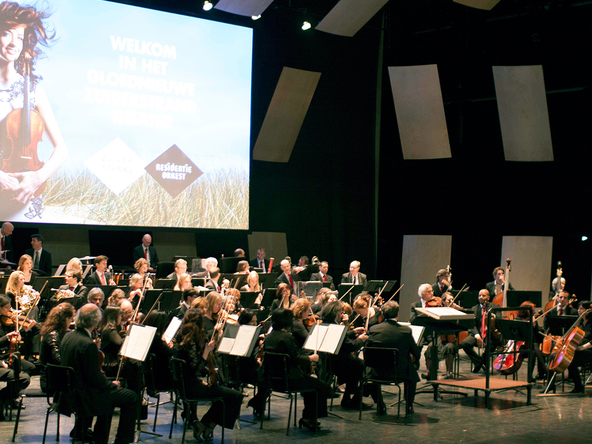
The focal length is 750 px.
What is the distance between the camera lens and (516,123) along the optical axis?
13205mm

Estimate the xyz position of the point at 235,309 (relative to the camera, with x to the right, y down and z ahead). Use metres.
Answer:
(-0.65, 0.95, 8.13)

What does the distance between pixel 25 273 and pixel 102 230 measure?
10.9 feet

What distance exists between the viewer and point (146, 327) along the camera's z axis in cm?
548

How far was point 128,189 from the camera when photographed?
38.3 ft

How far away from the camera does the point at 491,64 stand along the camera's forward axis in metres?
14.2

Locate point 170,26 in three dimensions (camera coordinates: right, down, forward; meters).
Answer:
(-1.99, -3.10, 11.93)

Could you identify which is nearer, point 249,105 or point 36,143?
point 36,143

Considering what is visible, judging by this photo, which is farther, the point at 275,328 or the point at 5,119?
the point at 5,119

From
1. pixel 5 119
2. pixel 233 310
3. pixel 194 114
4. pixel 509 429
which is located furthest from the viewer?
pixel 194 114

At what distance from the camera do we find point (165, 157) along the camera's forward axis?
39.5 feet

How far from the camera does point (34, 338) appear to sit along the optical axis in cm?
719

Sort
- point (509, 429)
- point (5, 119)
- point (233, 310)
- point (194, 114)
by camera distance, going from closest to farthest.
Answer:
point (509, 429)
point (233, 310)
point (5, 119)
point (194, 114)

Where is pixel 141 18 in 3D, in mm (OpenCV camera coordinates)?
(-2380, -3133, 11621)

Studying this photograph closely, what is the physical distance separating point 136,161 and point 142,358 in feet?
22.5

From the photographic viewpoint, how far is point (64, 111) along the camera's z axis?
36.2 ft

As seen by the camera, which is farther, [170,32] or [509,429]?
[170,32]

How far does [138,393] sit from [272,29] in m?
9.40

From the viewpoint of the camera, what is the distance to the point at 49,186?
429 inches

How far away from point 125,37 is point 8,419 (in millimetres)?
6749

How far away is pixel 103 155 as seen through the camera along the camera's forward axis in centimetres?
1141

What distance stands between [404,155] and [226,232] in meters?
3.59

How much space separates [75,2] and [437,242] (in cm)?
778
